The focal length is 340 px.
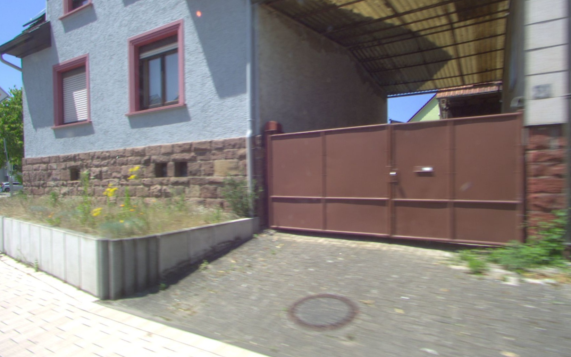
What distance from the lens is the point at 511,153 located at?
4261mm

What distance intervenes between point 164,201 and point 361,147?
4.45 meters

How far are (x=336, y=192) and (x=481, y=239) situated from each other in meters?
2.06

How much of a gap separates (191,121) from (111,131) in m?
2.75

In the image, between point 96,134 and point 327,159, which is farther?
point 96,134

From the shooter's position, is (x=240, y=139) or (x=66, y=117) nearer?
(x=240, y=139)

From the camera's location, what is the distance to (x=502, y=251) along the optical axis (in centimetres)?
421

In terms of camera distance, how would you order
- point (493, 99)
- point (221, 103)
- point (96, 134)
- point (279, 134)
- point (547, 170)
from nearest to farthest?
1. point (547, 170)
2. point (279, 134)
3. point (221, 103)
4. point (96, 134)
5. point (493, 99)

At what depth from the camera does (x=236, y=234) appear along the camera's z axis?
5539 mm

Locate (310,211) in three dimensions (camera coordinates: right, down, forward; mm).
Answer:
(416, 530, 5664)

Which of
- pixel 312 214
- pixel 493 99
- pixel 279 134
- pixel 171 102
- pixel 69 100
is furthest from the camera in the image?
pixel 493 99

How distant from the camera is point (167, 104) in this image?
25.1 ft

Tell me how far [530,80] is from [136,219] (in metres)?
5.35

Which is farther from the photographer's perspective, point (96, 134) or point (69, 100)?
point (69, 100)

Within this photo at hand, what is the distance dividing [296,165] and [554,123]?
11.3 feet

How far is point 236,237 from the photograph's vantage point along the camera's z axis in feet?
18.1

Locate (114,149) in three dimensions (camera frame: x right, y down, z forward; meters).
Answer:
(-4.26, -0.70, 8.41)

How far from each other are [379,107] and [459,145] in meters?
8.69

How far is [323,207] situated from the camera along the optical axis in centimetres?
552

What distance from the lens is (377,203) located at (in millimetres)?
5069

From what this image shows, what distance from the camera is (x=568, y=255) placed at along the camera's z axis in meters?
3.86

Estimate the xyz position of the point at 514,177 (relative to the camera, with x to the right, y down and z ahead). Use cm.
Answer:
(281, -1, 424)

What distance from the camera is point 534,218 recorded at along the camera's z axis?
4139mm
